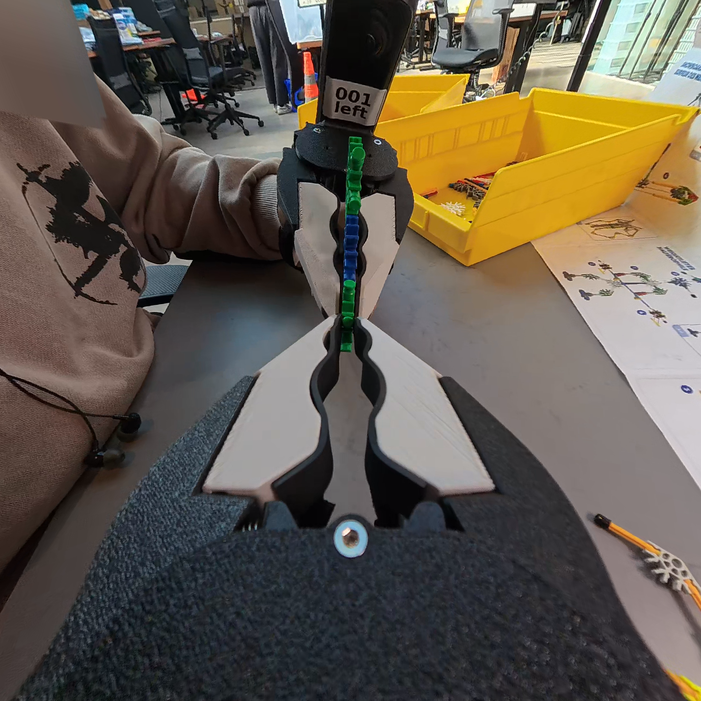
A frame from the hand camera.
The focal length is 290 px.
The spot at pixel <373, 621>: more than 2.8 centimetres from the lens or not?
yes
closer to camera: the spot at pixel <81, 395> or the spot at pixel <668, 42>? Answer in a sentence.
That's the spot at pixel <81, 395>.
Please give distance of the spot at pixel <81, 395> from the spot at pixel <373, 621>. Tell me briefly.
~24.8 centimetres
